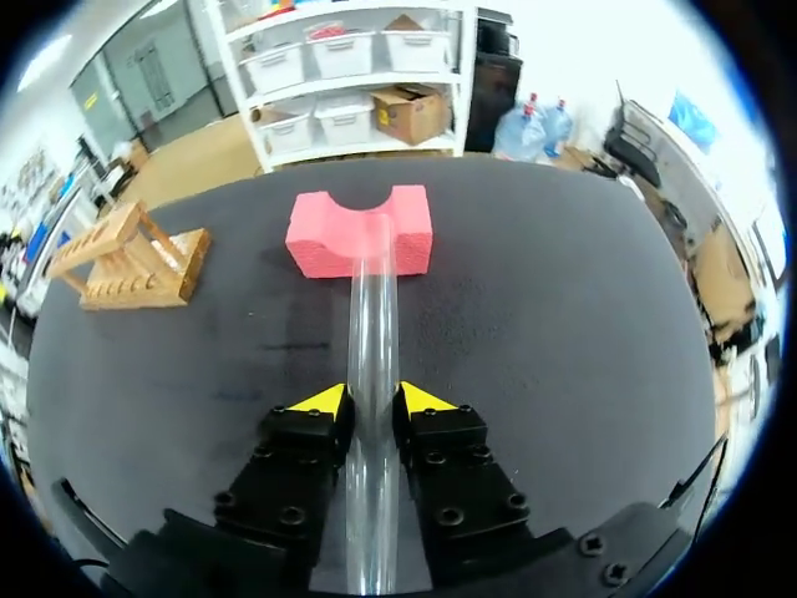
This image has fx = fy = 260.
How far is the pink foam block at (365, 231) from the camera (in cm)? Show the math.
True size: about 8.0 cm
Edge pixels: (286, 234), (431, 229)
Size in the image = sqrt((431 - 286)^2 + (234 - 229)^2) = 145 px
Depth = focal length * true size / size in the image = 260 * 8.0 / 145 = 14.3 cm
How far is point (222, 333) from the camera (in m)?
0.155
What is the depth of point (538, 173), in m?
0.221
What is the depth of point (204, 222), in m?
0.213
